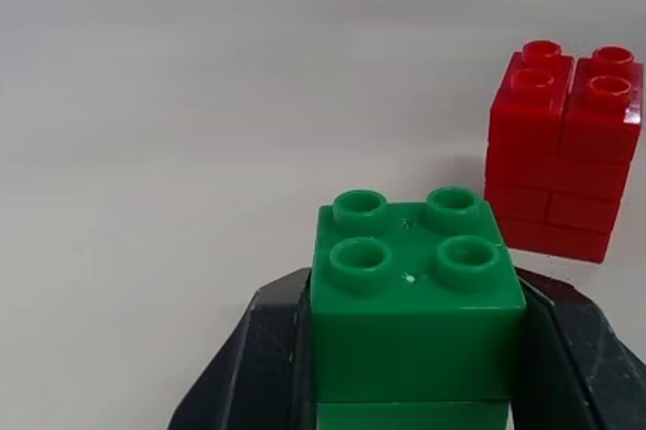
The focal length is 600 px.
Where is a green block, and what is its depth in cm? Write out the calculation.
Location: (417, 324)
Opposite edges: (312, 296), (520, 293)
Size in the image = √((520 − 312)² + (296 − 293)²) = 208 px
Real size ≈ 2.9 cm
Distance from the camera = focal length × real size ÷ size in the image = 600 × 2.9 ÷ 208 = 8.4 cm
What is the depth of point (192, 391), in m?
0.07
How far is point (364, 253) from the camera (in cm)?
8.8
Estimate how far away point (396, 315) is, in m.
0.08
